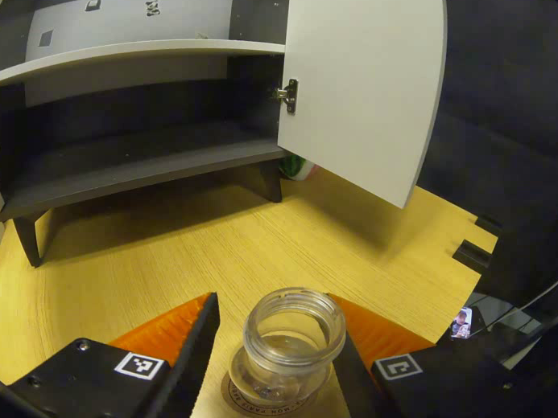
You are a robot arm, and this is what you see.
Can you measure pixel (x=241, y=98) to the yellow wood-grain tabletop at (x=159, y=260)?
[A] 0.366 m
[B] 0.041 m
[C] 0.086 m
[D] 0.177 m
A

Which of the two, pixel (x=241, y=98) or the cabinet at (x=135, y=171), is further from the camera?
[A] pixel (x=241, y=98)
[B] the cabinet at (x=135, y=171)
A

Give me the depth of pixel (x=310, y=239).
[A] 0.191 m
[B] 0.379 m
B

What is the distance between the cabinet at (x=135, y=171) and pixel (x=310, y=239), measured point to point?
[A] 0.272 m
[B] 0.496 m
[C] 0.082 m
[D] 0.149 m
A

